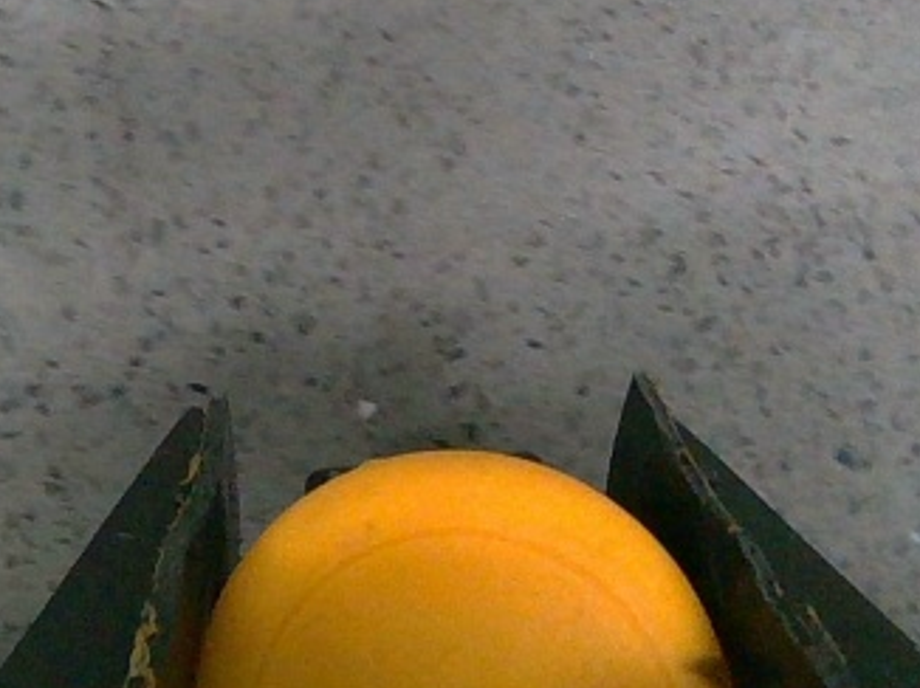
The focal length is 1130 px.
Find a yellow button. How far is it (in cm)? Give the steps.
Position in the image: (464, 661)
Endpoints: (204, 654), (721, 654)
Span in pixels = 721 - 204 = 517 px
Physical span ≈ 3.5 cm
Distance = focal length * physical span / span in pixels = 1130 * 3.5 / 517 = 7.6 cm
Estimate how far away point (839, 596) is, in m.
0.075
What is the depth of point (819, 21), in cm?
18.5
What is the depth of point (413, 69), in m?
0.172
